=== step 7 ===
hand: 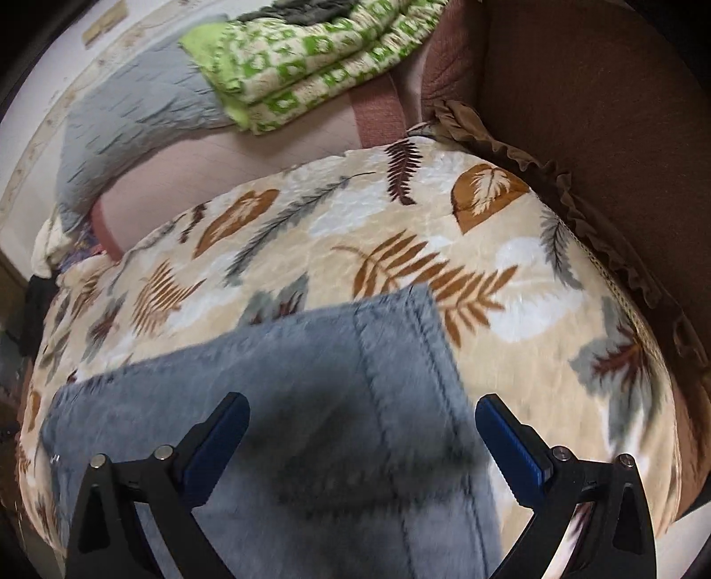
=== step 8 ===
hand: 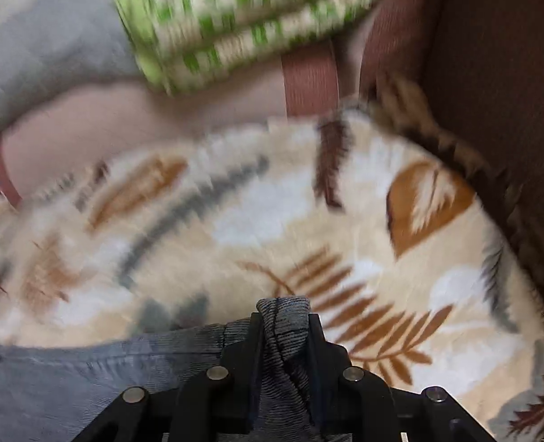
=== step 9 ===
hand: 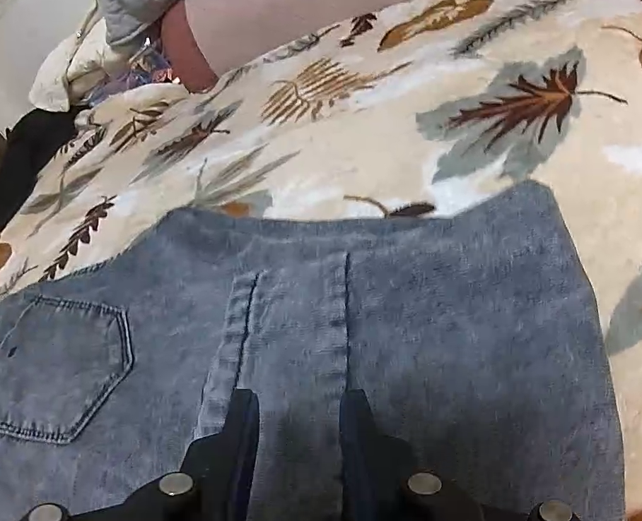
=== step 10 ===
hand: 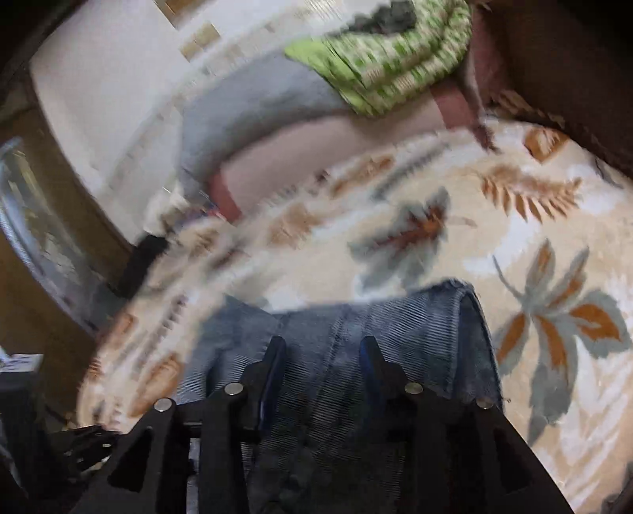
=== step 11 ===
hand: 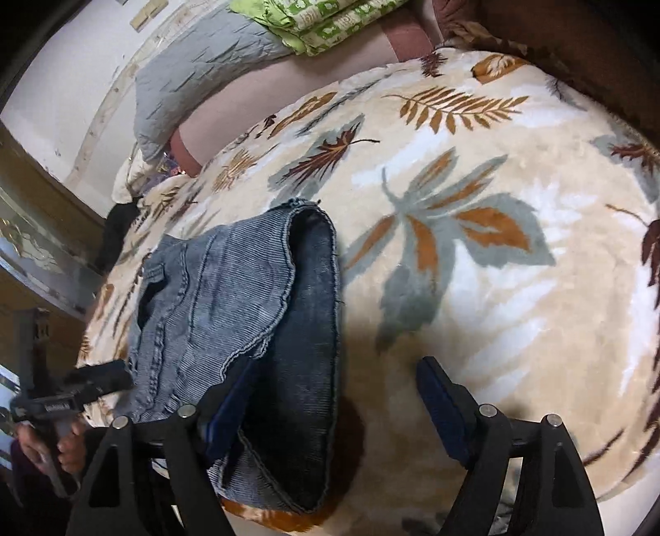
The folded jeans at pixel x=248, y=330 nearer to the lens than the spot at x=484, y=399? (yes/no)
no
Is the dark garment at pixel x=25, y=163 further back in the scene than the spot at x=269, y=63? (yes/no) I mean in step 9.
yes
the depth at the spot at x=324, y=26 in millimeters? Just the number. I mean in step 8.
331
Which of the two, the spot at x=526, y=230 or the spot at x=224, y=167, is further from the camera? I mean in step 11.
spot at x=224, y=167
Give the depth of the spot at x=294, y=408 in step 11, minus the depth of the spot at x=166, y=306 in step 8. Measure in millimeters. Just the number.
-123
